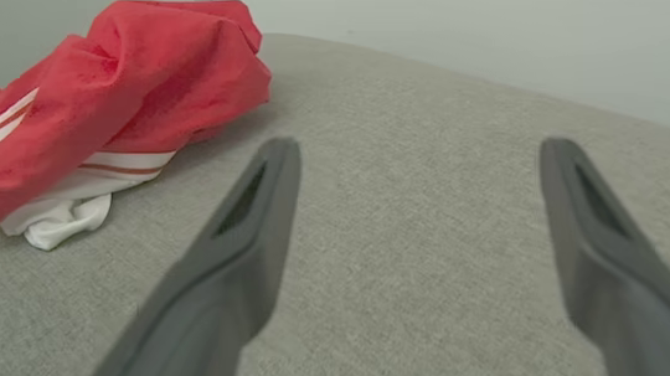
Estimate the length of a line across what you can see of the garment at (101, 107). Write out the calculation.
Actual span ≈ 9.5 cm
Opposite edges: (57, 47), (153, 177)
Span in pixels = √((153 - 57)² + (177 - 47)²) = 162 px
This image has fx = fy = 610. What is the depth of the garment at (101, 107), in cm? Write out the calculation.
Depth = focal length × actual span / span in pixels = 610 × 9.5 / 162 = 35.8 cm
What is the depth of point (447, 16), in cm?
71.9
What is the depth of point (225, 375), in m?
0.074
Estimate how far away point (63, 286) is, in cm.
29.9
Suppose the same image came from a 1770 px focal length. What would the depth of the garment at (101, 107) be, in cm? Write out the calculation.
Depth = focal length × actual span / span in pixels = 1770 × 9.5 / 162 = 103.8 cm
